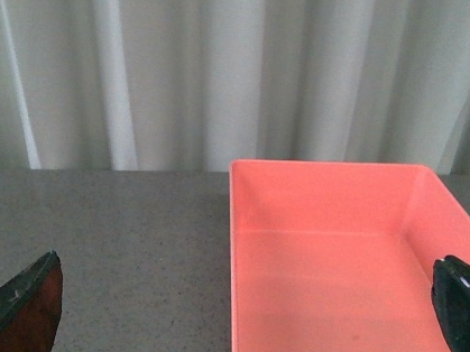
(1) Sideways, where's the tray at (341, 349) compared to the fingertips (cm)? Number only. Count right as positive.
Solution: 12.1
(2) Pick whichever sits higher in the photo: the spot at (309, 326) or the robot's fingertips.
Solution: the robot's fingertips
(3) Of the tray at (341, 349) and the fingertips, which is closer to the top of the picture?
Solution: the fingertips
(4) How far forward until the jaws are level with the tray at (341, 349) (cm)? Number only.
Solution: 19.9
